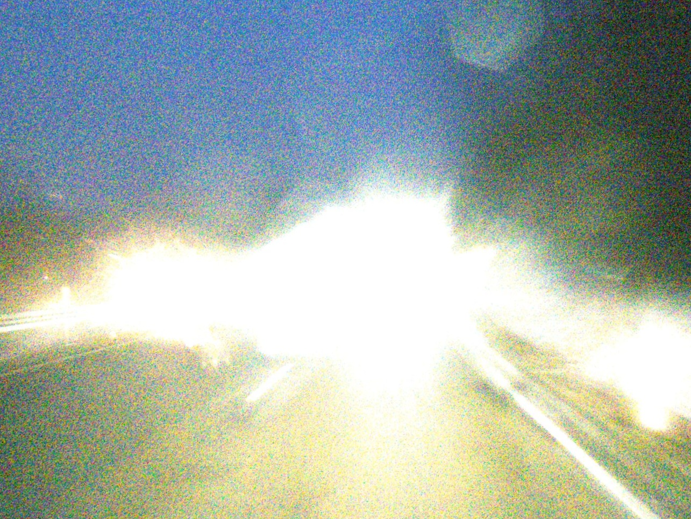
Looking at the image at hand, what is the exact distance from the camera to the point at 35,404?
10018 millimetres

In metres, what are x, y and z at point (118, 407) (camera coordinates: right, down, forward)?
(-2.54, 1.58, 9.91)

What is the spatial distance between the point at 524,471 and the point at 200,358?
30.4 feet

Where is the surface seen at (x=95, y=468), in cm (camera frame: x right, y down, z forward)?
(-193, 155, 688)

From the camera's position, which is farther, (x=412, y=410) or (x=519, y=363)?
(x=519, y=363)

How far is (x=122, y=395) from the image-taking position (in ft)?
35.8

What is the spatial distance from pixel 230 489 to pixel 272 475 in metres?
0.54

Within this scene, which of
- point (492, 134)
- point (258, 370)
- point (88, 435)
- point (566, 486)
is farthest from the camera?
point (492, 134)

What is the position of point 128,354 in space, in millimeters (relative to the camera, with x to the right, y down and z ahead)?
(-3893, 1633, 15922)

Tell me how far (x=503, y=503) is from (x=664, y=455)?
1907 mm

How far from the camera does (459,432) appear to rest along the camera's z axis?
27.6 ft

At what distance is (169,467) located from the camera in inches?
273

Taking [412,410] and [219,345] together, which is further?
[219,345]

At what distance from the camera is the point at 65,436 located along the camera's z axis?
8.10m

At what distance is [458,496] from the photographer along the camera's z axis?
19.9ft

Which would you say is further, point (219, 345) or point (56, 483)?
point (219, 345)

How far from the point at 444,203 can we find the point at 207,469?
5599 centimetres

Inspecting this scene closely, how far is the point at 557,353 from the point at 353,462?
29.5ft

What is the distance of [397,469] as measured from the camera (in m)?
6.88

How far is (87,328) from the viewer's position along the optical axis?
17.8 metres

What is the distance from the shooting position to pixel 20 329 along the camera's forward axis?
15.0m

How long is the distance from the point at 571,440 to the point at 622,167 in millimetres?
17754

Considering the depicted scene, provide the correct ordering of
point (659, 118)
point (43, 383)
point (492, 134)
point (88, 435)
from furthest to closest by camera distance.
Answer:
point (492, 134), point (659, 118), point (43, 383), point (88, 435)
